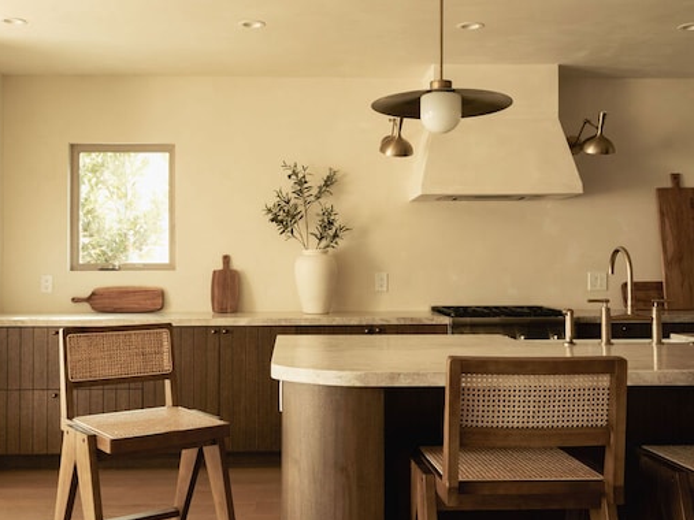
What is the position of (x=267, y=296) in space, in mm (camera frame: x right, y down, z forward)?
(-527, 241, 5295)

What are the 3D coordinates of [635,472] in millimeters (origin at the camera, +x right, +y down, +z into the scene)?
(935, 689, 2579)

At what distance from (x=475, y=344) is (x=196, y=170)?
113 inches

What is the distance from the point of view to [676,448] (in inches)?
94.3

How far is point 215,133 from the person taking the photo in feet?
17.4

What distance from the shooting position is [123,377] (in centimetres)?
294

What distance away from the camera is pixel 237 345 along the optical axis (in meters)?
4.72

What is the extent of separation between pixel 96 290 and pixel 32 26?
1.72 metres

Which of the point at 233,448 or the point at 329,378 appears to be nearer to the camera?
the point at 329,378

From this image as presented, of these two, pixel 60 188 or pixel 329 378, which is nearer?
pixel 329 378

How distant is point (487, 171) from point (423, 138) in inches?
20.2

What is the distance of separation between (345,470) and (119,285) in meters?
3.38

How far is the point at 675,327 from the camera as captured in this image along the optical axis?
4795mm

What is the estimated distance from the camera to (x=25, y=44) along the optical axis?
4.54m

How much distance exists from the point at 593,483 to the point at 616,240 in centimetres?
365

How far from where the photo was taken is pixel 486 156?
4.91 meters

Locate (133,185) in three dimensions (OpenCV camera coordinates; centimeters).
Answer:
(-142, -50, 532)

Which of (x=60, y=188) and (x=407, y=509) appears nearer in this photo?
(x=407, y=509)

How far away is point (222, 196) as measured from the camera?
5294 millimetres

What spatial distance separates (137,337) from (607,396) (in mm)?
1760

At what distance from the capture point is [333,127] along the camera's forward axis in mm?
5316
